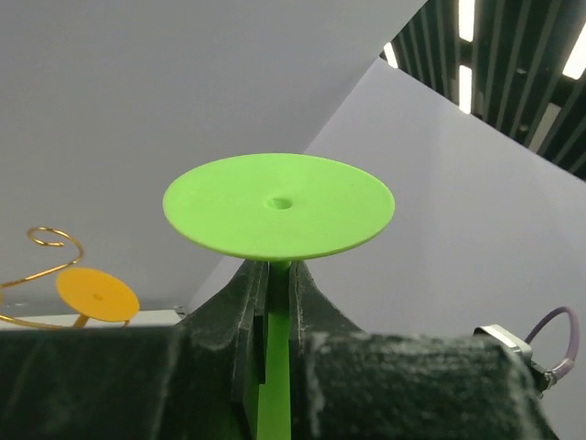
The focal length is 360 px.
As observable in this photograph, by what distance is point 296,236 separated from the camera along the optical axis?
0.332ft

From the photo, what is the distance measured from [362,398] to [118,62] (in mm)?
654

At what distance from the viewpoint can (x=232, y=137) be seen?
0.821m

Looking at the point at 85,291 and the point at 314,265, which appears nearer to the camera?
the point at 85,291

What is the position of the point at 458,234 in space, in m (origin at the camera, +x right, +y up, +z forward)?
(0.392, -0.026, 0.868)

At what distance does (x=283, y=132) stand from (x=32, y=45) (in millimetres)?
563

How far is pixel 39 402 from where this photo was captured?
3.0 cm

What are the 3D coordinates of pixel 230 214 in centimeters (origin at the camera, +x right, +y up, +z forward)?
(-2.0, 0.3, 10.9)

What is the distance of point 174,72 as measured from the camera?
628mm

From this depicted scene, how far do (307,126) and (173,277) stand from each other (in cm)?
55.7

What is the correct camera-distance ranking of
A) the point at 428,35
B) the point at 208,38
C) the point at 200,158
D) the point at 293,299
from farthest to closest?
the point at 428,35
the point at 200,158
the point at 208,38
the point at 293,299

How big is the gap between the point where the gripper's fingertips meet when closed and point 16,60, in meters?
0.536

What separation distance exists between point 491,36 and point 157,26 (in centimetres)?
290.8

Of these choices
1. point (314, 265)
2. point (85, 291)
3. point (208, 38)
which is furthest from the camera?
point (314, 265)

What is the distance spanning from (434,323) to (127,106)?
79.4 centimetres

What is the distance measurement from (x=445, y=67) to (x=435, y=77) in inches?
7.94

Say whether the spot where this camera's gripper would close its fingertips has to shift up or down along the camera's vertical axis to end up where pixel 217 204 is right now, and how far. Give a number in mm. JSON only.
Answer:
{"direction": "up", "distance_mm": 22}

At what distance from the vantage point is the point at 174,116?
685 millimetres

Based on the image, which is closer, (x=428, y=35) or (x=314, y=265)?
(x=314, y=265)

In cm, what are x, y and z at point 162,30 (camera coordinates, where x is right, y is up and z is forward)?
(-21.7, 31.0, 57.1)

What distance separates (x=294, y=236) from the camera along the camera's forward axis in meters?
0.101

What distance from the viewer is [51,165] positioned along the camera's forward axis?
581mm

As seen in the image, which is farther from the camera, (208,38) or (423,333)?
(423,333)

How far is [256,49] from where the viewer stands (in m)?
0.717

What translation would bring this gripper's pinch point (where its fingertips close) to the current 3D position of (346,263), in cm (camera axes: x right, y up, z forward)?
(13.6, -9.0, 80.5)

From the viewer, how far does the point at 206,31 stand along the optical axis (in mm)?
621

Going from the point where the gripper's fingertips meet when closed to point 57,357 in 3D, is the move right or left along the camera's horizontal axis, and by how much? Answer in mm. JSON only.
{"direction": "left", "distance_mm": 17}
